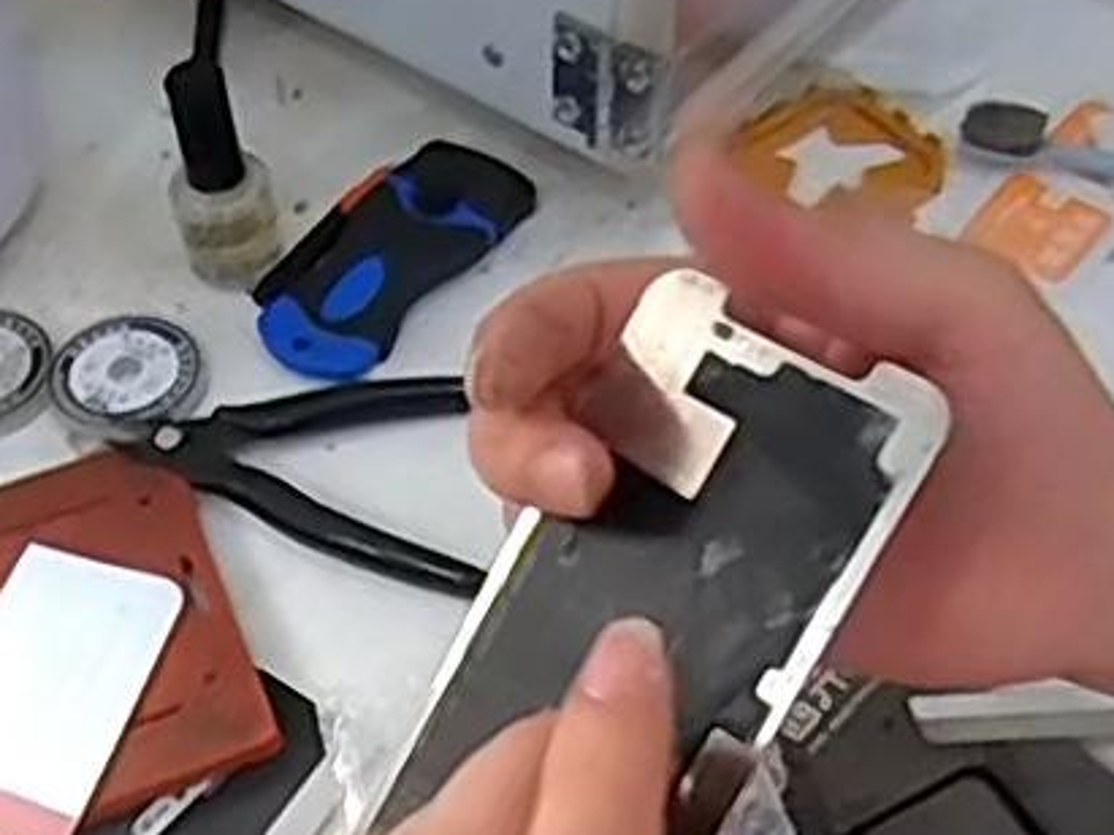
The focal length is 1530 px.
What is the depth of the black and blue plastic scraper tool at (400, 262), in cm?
49.6
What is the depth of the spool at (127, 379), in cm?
47.4
